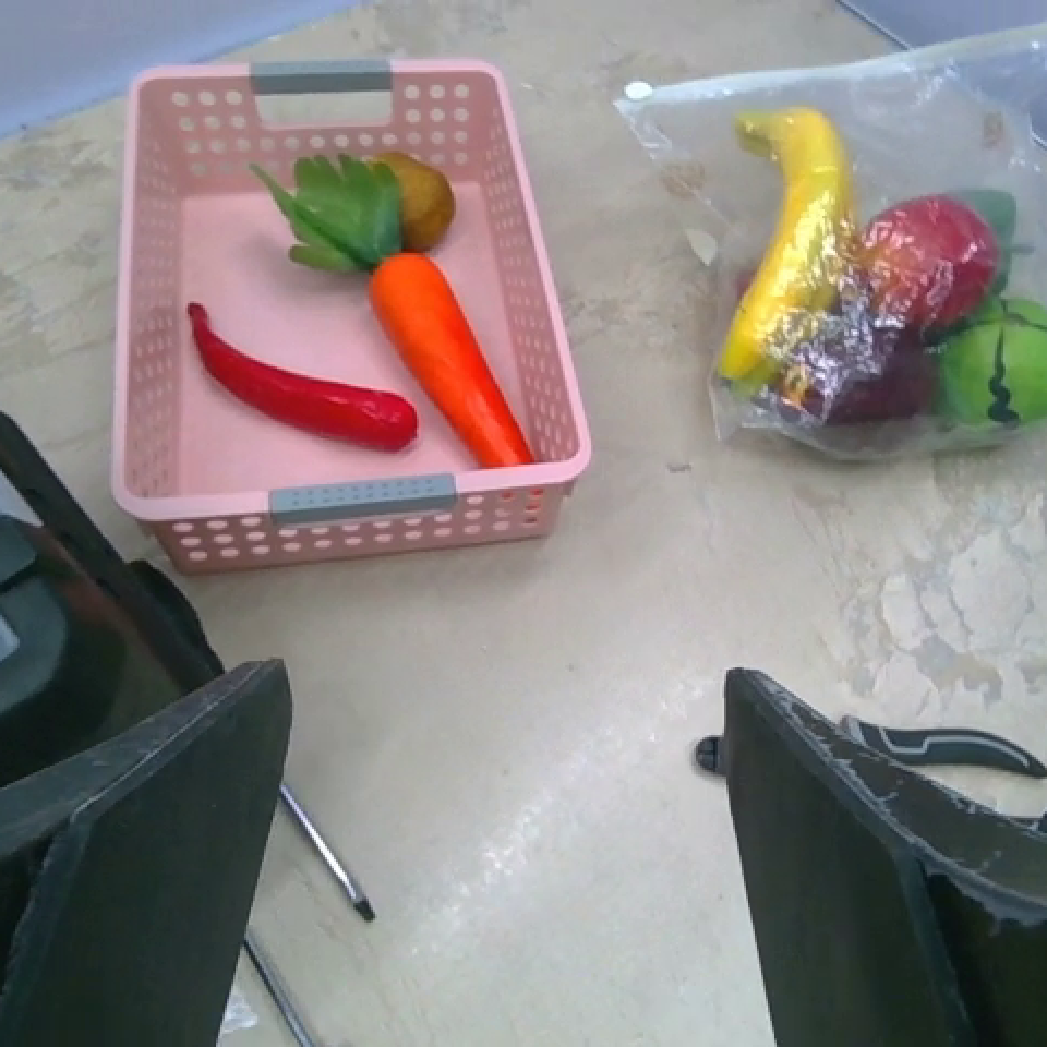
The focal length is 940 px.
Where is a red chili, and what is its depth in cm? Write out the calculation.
Position in the image: (343, 413)
Edges: (197, 344), (410, 440)
Span in the image = √((410 - 197)² + (440 - 344)²) = 234 px
True span ≈ 13.1 cm
Depth = focal length · true span / span in the image = 940 · 13.1 / 234 = 52.6 cm
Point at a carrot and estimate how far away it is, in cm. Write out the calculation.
Position in the image: (413, 295)
Edges: (416, 381), (481, 349)
Span in the image = √((481 - 416)² + (381 - 349)²) = 72 px
True span ≈ 3.9 cm
Depth = focal length · true span / span in the image = 940 · 3.9 / 72 = 50.9 cm
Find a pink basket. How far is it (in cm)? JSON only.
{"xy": [214, 467], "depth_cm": 49.9}
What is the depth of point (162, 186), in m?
0.546
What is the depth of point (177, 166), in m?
0.565
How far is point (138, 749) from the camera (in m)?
0.103
